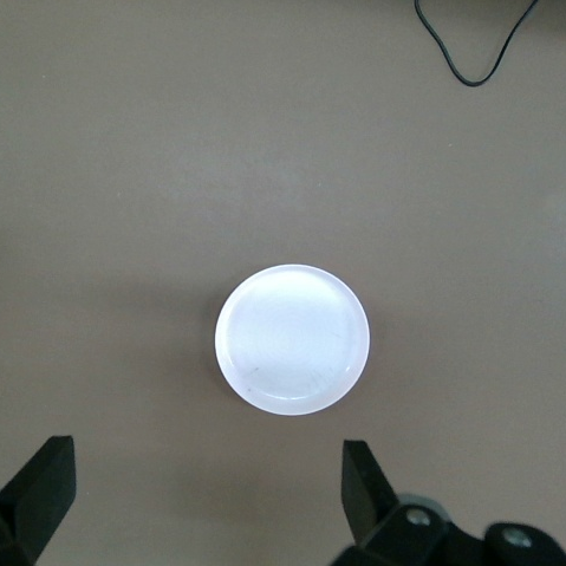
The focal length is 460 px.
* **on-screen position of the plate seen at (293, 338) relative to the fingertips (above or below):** above
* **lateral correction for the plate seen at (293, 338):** right
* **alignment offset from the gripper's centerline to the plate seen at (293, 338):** right: 7.7 cm and down: 5.3 cm
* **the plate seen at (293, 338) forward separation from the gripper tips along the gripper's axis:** 39.6 cm
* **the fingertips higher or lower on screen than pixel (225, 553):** higher
